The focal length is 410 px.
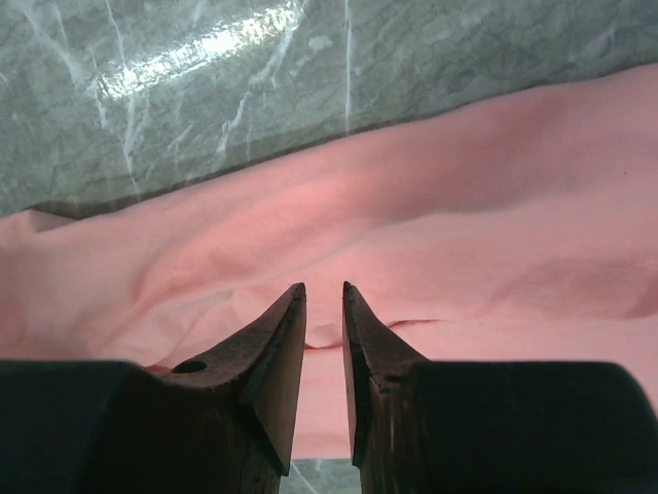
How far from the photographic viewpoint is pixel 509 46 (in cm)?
15.4

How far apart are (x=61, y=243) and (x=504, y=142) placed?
0.750 feet

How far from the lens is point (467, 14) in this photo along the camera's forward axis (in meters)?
0.151

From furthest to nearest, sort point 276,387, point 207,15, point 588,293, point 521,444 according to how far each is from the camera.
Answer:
point 588,293 → point 207,15 → point 276,387 → point 521,444

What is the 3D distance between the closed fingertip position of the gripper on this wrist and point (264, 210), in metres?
0.070

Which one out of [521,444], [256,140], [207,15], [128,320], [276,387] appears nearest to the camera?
[521,444]

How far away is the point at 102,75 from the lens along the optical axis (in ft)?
0.582

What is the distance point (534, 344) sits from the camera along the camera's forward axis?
227 mm

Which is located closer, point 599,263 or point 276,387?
point 276,387

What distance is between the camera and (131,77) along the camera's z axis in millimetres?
176

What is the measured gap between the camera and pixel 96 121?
7.43 inches

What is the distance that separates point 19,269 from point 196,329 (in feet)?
0.358

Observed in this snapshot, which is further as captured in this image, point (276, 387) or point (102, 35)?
point (102, 35)

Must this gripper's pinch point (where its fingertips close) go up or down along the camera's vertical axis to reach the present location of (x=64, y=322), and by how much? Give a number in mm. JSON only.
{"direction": "down", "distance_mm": 29}

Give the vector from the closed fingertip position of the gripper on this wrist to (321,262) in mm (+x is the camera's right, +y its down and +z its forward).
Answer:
(-3, -9, 65)

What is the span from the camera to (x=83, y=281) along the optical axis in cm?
22.9

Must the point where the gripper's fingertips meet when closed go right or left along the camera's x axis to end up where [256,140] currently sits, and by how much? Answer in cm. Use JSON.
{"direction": "left", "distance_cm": 3.2}

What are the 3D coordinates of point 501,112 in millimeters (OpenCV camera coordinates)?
(68, -55, 166)

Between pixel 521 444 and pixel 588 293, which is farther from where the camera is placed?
pixel 588 293

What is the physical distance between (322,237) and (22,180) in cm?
16.1

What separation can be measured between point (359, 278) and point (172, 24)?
0.473 feet

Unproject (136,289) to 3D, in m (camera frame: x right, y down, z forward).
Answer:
(-0.113, 0.025, 0.226)

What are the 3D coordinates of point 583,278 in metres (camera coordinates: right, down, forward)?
(0.124, 0.017, 0.202)

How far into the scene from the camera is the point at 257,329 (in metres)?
0.101

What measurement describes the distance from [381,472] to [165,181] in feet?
0.584

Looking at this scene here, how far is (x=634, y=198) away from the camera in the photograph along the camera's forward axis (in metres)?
0.178
